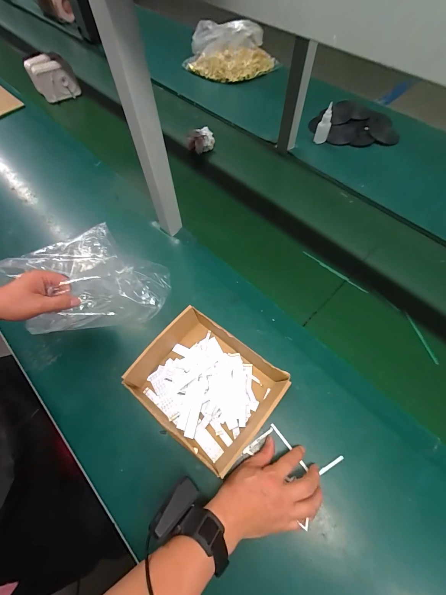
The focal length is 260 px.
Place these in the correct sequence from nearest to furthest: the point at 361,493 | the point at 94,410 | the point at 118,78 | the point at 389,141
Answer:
1. the point at 118,78
2. the point at 361,493
3. the point at 94,410
4. the point at 389,141

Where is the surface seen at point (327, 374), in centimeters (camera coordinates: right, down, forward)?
(19.1, 14.1, 47.6)

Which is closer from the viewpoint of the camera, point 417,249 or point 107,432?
point 107,432

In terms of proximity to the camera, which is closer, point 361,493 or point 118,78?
point 118,78

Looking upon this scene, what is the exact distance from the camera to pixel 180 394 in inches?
18.06

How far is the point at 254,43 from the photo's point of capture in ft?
2.979

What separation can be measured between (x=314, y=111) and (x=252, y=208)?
0.400 meters

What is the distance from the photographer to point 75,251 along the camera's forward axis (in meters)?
0.599

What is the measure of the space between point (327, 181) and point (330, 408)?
60.1 cm

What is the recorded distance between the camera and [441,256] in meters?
0.589

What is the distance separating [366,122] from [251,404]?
895mm

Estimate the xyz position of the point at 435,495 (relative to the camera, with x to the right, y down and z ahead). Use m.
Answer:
(0.317, 0.296, 0.388)

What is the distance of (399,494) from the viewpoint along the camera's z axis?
388mm

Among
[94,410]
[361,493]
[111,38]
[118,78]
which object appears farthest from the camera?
[94,410]

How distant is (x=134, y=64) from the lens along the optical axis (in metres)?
0.339

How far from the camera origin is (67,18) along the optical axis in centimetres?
118.4

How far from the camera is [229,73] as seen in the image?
0.928 m

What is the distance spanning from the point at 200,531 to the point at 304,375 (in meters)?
0.275

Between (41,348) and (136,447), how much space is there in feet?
0.885

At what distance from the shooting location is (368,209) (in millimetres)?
660

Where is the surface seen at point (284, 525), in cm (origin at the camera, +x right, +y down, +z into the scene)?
(8.4, 30.9, 35.3)

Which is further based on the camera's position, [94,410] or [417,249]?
[417,249]

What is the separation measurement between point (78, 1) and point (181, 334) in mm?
1525
